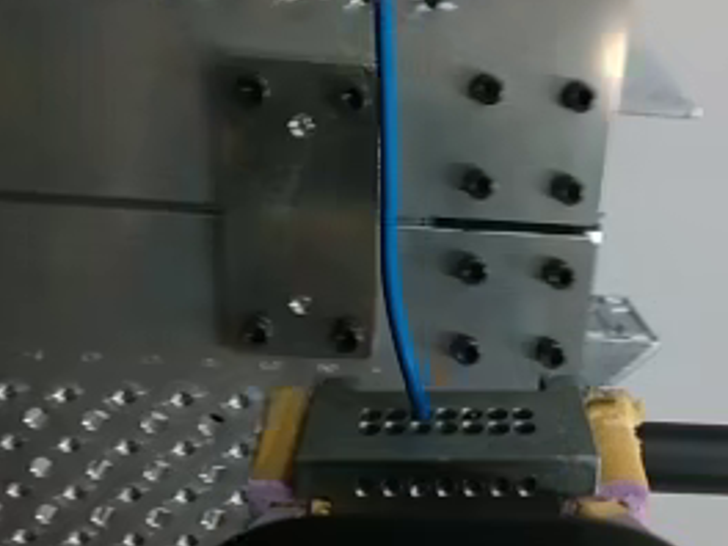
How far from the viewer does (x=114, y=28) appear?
0.26 m

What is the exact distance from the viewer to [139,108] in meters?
0.27

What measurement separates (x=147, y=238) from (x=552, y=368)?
0.14 metres

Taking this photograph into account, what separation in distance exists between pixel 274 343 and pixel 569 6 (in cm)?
14.5

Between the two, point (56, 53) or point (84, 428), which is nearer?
point (56, 53)

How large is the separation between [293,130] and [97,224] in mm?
72

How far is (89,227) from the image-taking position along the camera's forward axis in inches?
11.06

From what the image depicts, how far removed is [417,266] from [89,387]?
122 mm

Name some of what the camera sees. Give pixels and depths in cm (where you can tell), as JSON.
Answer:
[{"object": "cable", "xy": [392, 194]}, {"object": "bolted holder plate", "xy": [293, 216], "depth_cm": 27.3}]

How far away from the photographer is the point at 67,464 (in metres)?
0.31

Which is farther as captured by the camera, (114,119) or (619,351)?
(619,351)

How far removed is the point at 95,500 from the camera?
1.027 ft

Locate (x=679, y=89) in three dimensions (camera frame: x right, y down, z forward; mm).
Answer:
(108, -63, 279)

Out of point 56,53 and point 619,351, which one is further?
point 619,351

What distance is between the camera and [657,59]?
30.2 centimetres

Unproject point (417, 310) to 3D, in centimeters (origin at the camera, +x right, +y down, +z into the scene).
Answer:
(1.9, 1.3, 28.6)

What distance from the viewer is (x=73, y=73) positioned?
267 mm

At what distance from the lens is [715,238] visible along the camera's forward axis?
322 millimetres
